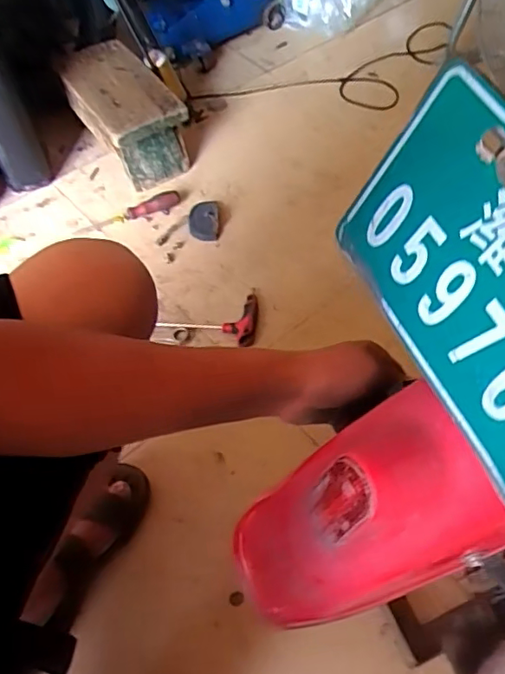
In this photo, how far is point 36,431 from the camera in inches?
15.83

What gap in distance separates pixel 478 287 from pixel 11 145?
1094 mm

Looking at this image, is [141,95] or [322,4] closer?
[141,95]

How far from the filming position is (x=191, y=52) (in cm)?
134.0

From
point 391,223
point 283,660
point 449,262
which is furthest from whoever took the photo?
point 283,660

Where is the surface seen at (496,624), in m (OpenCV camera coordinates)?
(0.187, 0.220, 0.412)

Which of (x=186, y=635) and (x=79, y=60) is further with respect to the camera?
(x=79, y=60)

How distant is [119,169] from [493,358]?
1145mm

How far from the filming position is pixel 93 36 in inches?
48.07

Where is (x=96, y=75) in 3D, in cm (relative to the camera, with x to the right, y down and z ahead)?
(-30.5, -51.4, 115.7)

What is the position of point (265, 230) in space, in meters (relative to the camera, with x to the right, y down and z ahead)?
(0.028, -0.211, 1.129)

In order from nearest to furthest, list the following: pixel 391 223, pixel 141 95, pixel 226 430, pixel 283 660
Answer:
pixel 391 223 → pixel 283 660 → pixel 226 430 → pixel 141 95

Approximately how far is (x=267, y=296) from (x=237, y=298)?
5.3 cm

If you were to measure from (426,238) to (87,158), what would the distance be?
114.9 centimetres

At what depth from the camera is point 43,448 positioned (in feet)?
1.36

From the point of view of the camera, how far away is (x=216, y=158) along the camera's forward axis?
4.034ft

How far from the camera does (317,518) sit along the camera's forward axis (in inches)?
12.49

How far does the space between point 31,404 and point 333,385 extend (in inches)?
8.97

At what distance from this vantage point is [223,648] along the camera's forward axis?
28.83 inches

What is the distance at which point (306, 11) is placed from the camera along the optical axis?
1.48 meters

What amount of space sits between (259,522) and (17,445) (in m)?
0.18

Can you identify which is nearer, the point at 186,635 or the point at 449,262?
the point at 449,262

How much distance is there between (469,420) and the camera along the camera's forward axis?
0.710 feet
